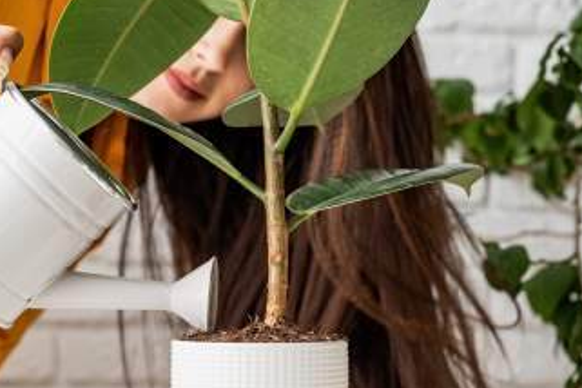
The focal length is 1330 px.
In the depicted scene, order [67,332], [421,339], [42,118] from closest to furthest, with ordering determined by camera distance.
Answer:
[42,118]
[421,339]
[67,332]

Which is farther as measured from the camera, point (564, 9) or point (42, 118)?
point (564, 9)

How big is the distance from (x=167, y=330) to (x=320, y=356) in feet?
4.14

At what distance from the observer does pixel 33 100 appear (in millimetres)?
850

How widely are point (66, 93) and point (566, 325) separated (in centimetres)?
118

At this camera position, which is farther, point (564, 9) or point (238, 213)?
point (564, 9)

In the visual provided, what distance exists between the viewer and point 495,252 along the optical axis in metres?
1.91

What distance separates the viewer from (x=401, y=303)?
1.54m

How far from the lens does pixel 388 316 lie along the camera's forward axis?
1523 millimetres

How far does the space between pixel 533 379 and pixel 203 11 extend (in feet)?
4.44

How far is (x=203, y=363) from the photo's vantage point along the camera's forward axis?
83 cm

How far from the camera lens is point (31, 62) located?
1.53 meters

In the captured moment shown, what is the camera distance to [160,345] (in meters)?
2.10

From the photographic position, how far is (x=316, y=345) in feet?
2.74

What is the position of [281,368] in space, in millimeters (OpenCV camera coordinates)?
(-6, 108, 824)

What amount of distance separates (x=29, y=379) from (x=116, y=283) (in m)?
1.26

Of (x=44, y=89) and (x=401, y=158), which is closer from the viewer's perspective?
(x=44, y=89)

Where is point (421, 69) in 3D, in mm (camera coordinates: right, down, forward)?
(159, -151, 1640)

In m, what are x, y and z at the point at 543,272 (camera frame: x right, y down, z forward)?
(0.36, 0.11, 1.90)

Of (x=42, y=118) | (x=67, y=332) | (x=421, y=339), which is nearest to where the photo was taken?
(x=42, y=118)

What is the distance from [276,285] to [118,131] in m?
0.72

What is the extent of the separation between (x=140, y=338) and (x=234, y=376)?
1.33m

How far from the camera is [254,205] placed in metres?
1.69
